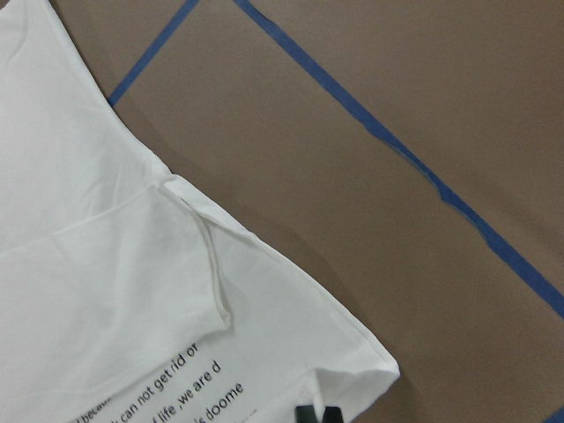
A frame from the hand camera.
Q1. Estimate the distance from the camera to pixel (13, 12). (Unit: cm)
A1. About 40.4 cm.

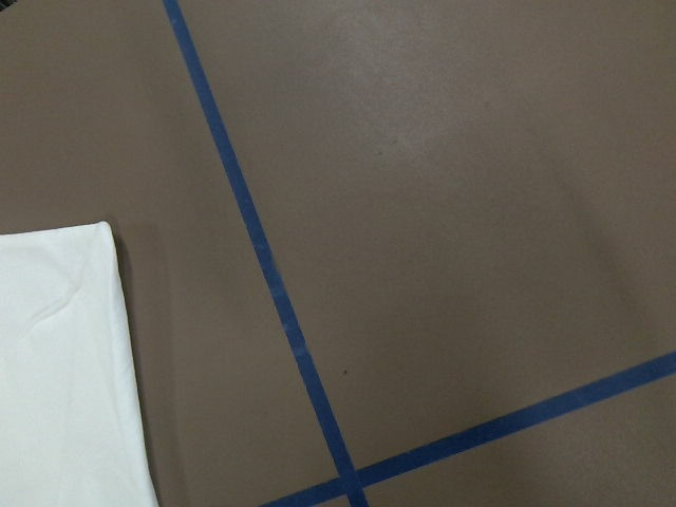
Q2. Estimate the distance from the camera to pixel (96, 168). (Unit: cm)
A2. About 33.9 cm.

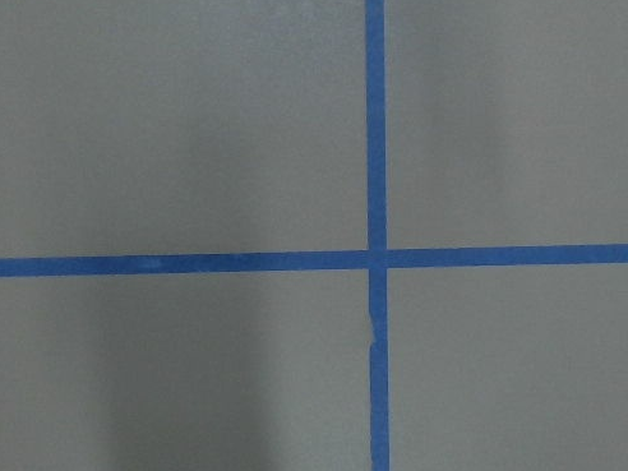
Q3. Estimate the distance from the camera to pixel (529, 32). (Unit: cm)
A3. About 31.3 cm.

